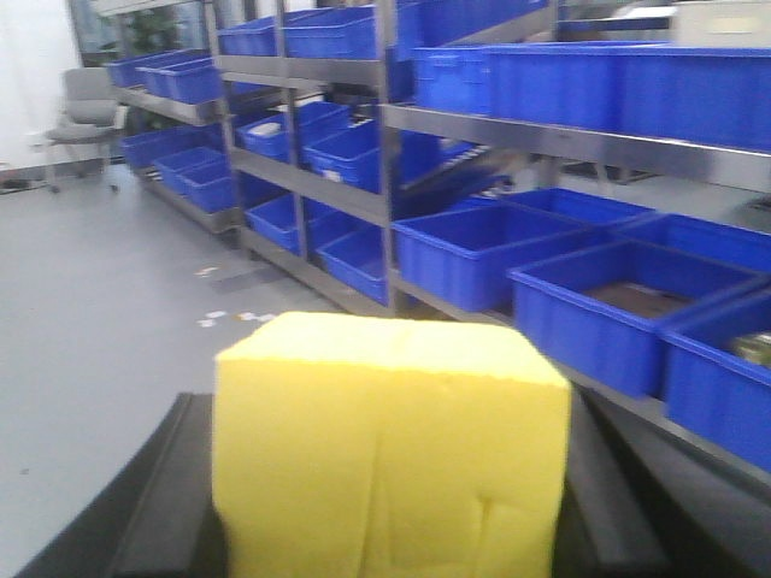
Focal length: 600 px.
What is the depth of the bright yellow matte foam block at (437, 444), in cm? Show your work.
Physical size ≈ 5.0 cm
Opposite edges: (212, 444), (566, 444)
Size in the image = 566 − 212 = 354 px
Distance from the camera = focal length × physical size ÷ size in the image = 600 × 5.0 ÷ 354 = 8.5 cm
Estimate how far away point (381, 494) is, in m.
0.086
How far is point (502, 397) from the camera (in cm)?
8.4
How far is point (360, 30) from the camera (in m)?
1.916
